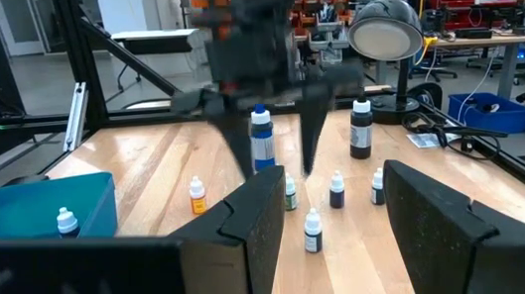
**Rotating the image by a full turn, which half holds the bottle located at x=360, y=115, right or left?**
Right.

**If each half of the frame held a separate inventory, which half's inventory, right or left, would contain the blue crate located at x=23, y=205?**
Left.

**Seen from the wrist camera, if the arm fetches the bottle located at x=360, y=115 and brings it back to the gripper's starting point, is the trip back a move to the left?**
Yes.

